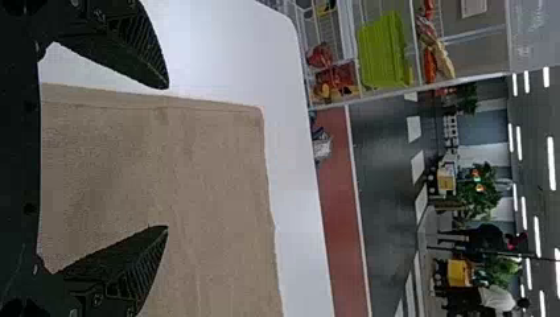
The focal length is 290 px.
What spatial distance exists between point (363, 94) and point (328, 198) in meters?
1.304

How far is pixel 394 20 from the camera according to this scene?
52.77 inches

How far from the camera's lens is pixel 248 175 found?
428 mm

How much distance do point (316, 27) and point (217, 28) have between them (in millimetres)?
1936

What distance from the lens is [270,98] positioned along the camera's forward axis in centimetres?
48.7

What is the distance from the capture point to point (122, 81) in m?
0.279

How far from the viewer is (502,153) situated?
9472 mm

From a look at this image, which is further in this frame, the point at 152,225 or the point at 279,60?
the point at 279,60

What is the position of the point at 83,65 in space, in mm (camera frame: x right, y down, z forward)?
(-174, -81, 251)

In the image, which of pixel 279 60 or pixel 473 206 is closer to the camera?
pixel 279 60

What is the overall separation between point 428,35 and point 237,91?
1.179 m

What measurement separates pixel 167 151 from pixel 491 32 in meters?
1.889

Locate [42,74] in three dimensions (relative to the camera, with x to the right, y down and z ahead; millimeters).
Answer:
(-189, -66, 225)

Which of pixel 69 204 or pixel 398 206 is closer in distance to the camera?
pixel 69 204

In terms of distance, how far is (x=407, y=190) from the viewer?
18.410 feet

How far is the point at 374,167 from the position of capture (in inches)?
153.01

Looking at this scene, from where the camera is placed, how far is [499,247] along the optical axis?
219.13 inches
